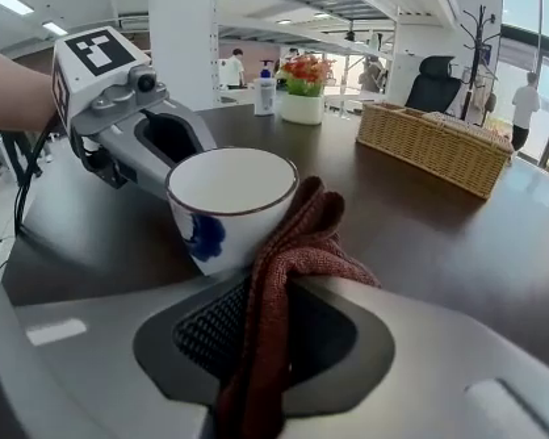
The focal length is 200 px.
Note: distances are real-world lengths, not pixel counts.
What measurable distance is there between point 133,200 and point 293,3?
2.181 metres

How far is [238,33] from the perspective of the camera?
2.886ft

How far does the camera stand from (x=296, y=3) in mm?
1141

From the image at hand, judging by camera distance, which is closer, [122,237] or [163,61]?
[122,237]

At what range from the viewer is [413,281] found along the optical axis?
16.3 centimetres

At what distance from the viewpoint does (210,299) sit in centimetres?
7.8

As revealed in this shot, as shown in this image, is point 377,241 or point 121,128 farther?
point 377,241

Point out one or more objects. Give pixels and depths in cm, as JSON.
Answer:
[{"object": "reddish-brown cloth", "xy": [283, 251], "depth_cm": 10.5}]

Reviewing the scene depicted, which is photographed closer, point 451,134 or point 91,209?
point 91,209

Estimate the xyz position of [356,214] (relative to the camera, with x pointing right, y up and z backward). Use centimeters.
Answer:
(9.9, 0.3, -23.2)

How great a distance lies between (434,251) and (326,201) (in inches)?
6.64

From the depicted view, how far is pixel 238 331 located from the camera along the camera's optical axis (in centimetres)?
10.5

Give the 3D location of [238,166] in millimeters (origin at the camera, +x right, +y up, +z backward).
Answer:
(-23, 33, -119)

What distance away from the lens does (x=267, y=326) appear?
100 mm

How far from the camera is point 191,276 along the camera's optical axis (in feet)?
0.531

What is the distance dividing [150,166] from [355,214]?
220mm

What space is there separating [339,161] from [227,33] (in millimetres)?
1260

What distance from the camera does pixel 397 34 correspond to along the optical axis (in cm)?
128.4
